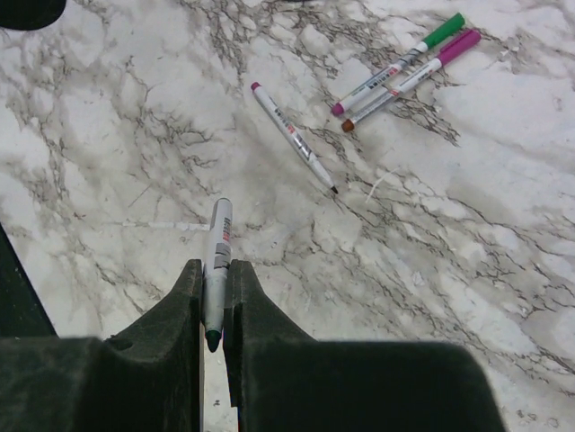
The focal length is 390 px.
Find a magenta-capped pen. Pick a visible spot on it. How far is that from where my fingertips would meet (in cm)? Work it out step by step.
Where the fingertips would meet: at (221, 267), depth ≈ 14.9 cm
Magenta-capped pen: at (464, 40), depth ≈ 33.3 cm
Ahead = object depth - fingertip depth = 33.3 - 14.9 = 18.4 cm
Right of the fingertips ≈ 20.2 cm
Down from the fingertips ≈ -17.2 cm
Straight-line distance = sqrt(ahead^2 + right^2 + down^2) = sqrt(18.4^2 + 20.2^2 + (-17.2)^2) = 32.3 cm
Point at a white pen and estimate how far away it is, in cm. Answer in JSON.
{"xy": [290, 132], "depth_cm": 34.6}
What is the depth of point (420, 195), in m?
0.315
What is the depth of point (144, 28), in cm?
43.5
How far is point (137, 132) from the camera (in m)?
0.398
